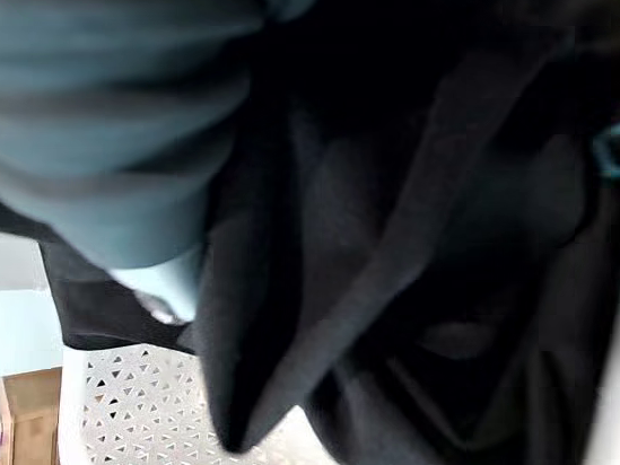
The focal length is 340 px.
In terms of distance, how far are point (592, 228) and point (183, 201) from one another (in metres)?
0.104

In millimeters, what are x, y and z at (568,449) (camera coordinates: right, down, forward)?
(71, 60, 91)

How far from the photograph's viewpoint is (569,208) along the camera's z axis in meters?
0.089

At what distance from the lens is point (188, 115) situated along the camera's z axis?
0.212ft

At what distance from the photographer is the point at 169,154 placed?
0.070 meters

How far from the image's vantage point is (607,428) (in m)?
0.088

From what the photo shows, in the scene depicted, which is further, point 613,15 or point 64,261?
point 64,261

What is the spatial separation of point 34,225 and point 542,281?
0.550 ft

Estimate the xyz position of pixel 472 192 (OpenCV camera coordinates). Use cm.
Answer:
(4.3, -1.0, 8.9)

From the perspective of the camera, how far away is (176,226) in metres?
0.082

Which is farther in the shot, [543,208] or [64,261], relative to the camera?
[64,261]

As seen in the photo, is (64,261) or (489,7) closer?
(489,7)

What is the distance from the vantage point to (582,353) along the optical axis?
91 mm

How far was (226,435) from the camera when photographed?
8.8cm

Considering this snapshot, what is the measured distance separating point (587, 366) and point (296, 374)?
3.11 inches

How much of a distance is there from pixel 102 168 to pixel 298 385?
6.6 centimetres

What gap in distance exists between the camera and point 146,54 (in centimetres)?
7.9

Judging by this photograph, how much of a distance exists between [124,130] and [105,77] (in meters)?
0.011

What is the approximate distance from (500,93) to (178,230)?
0.275 feet

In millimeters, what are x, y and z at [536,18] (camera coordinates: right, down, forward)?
(58, -55, 87)

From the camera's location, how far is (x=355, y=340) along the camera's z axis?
3.38 inches
